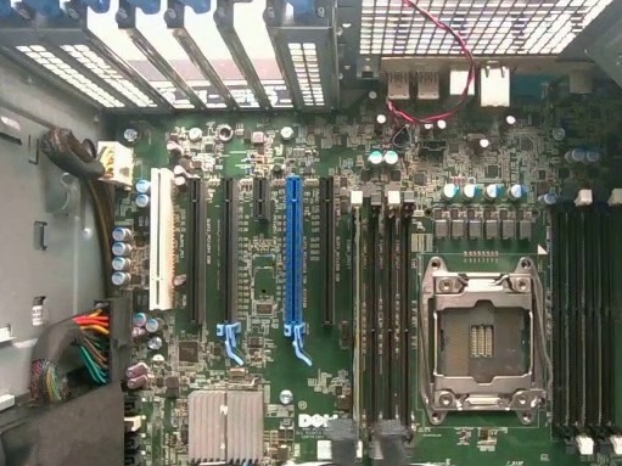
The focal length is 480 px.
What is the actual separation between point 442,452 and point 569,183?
7.36 inches

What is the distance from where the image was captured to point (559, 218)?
0.949 feet

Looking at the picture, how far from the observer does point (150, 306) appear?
11.55 inches

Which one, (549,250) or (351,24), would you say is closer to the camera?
(351,24)

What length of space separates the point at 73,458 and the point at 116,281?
0.350 ft

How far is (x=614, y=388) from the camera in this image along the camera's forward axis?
0.913 ft

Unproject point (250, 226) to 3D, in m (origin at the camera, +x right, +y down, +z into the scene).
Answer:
(-0.038, -0.004, 0.308)

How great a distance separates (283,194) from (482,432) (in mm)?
195

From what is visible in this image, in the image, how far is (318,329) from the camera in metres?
0.299

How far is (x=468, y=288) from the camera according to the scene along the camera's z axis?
11.27 inches

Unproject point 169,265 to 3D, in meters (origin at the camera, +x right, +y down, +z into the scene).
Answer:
(-0.088, 0.021, 0.304)

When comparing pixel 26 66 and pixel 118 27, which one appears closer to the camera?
pixel 118 27

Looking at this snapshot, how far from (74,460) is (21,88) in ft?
0.599

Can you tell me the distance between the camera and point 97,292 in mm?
308

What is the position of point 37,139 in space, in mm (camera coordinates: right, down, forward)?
(-140, -48, 256)

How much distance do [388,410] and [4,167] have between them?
243 millimetres

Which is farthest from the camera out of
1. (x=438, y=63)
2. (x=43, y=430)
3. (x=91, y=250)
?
(x=91, y=250)

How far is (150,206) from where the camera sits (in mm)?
310

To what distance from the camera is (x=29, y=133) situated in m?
0.249

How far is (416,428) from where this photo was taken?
28.9 cm

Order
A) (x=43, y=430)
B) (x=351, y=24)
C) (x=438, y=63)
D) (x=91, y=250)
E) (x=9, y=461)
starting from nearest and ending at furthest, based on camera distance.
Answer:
(x=9, y=461) → (x=43, y=430) → (x=351, y=24) → (x=438, y=63) → (x=91, y=250)

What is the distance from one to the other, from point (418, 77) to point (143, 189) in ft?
0.600

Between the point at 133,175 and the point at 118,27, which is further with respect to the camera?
the point at 133,175
